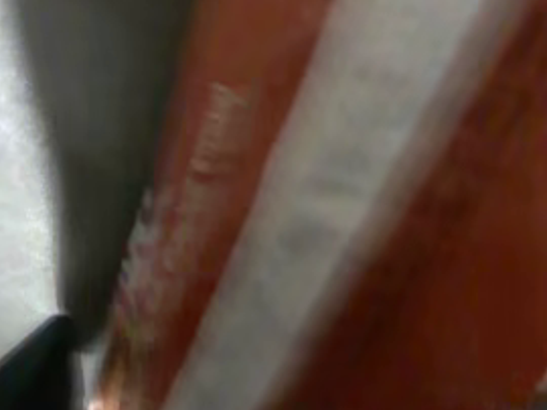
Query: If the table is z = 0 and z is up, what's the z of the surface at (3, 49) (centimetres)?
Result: 0.0cm
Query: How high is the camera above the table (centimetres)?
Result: 6.4cm
